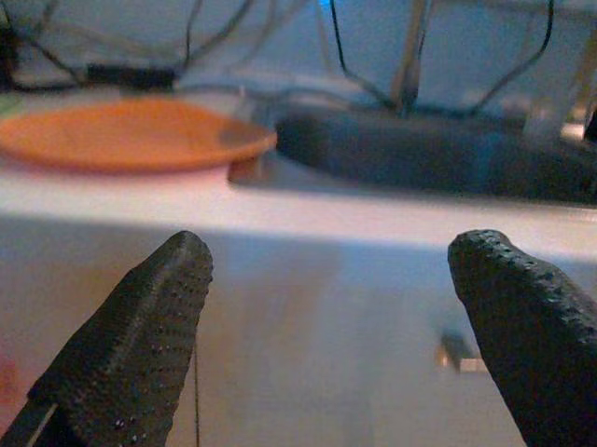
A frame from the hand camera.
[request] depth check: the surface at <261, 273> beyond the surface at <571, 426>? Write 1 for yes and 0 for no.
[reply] 1
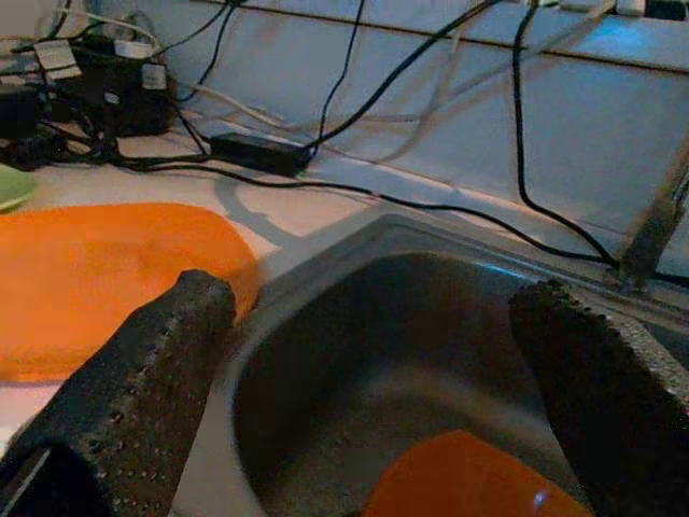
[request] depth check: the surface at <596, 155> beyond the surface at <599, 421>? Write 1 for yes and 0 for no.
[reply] 1
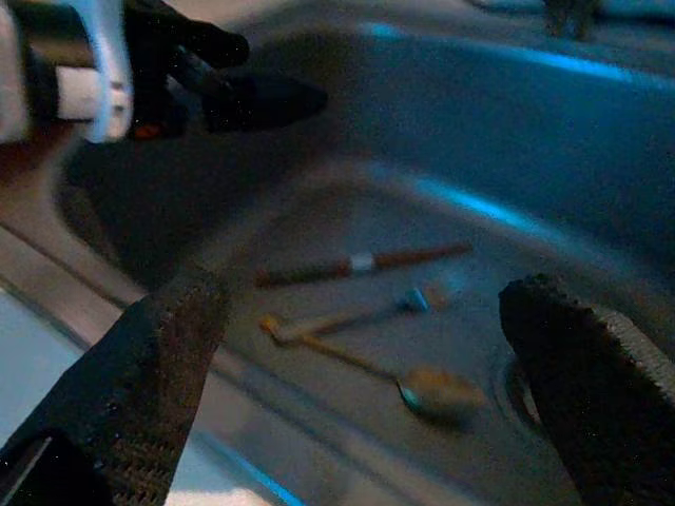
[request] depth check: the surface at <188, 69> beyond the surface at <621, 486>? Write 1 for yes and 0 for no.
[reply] 1
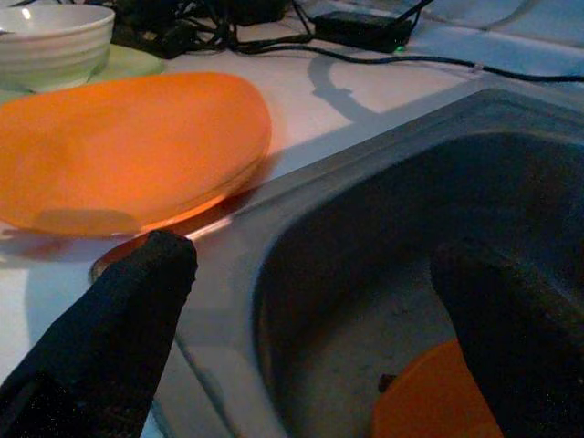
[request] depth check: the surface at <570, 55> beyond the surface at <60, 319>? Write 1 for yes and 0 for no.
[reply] 1
